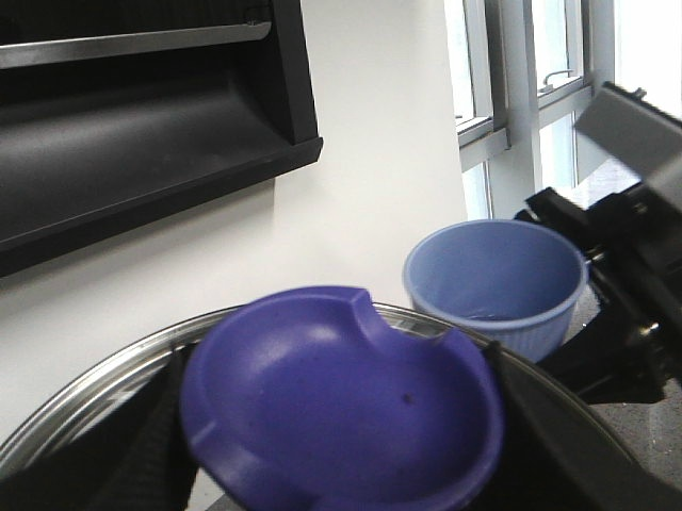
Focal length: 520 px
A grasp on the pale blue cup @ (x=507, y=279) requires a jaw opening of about 82 millimetres.
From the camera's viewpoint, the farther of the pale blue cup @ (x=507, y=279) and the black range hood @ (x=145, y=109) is the black range hood.
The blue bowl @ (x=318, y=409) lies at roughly 95 millimetres from the camera.
